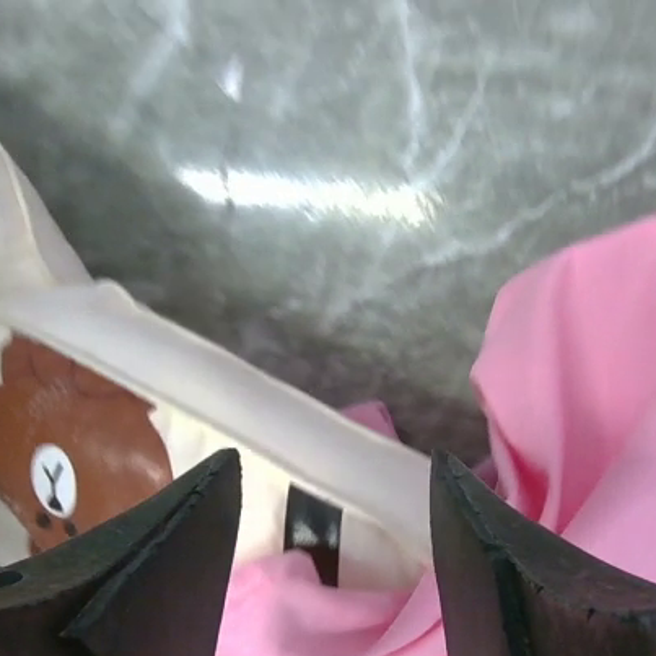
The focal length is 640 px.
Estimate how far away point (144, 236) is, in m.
0.34
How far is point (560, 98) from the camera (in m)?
0.28
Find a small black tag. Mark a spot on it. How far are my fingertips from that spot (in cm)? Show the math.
Where the fingertips would meet: pixel (331, 466), depth ~ 14.9 cm
Small black tag: pixel (313, 528), depth ~ 20.5 cm
Ahead = object depth - fingertip depth = 20.5 - 14.9 = 5.6 cm
Right of the fingertips ~ -0.8 cm
Down from the fingertips ~ 2.7 cm
Straight-line distance = sqrt(ahead**2 + right**2 + down**2) = sqrt(5.6**2 + (-0.8)**2 + 2.7**2) = 6.3 cm
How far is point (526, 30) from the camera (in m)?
0.28
